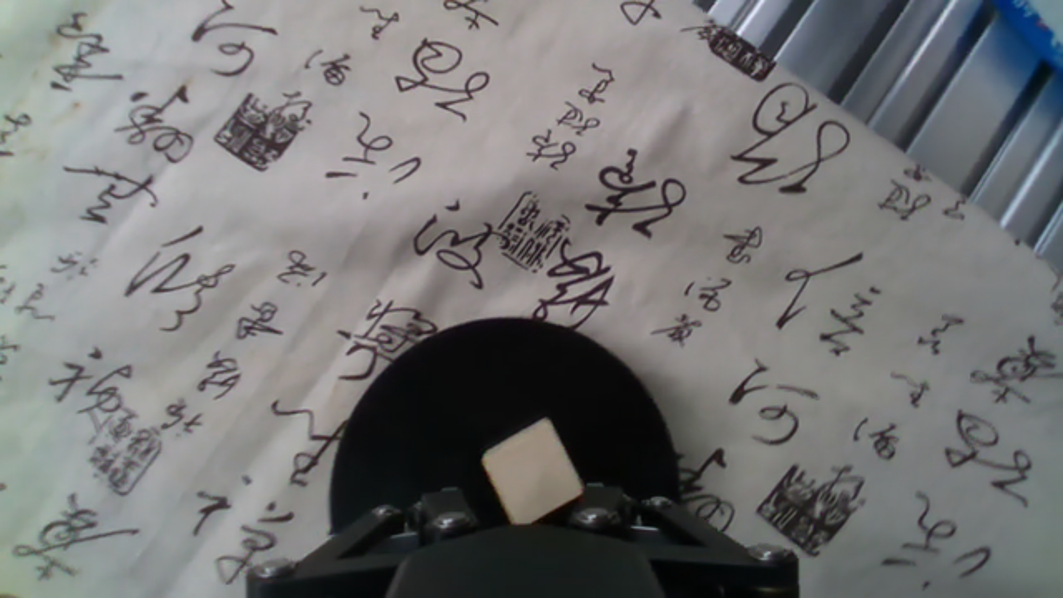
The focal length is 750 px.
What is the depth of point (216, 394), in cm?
33.6
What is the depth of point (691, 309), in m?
0.34
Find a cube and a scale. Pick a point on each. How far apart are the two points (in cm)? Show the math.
Cube: pixel (532, 470), depth ≈ 29.0 cm
Scale: pixel (449, 417), depth ≈ 32.0 cm
Difference across the image ≈ 3.9 cm
Depth difference = 32.0 - 29.0 = 3.0 cm
Distance = √(difference across the image² + depth difference²) = √(3.9² + 3.0²) = 4.9 cm
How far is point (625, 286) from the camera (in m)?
0.34
